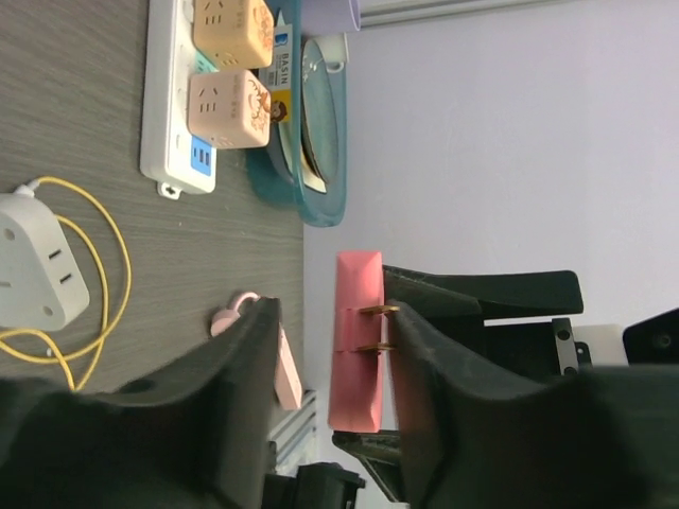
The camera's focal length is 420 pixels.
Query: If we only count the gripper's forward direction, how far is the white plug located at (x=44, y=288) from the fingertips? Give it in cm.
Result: 2.7cm
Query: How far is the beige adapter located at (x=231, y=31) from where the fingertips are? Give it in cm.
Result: 32.7cm
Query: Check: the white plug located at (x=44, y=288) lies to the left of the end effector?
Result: Yes
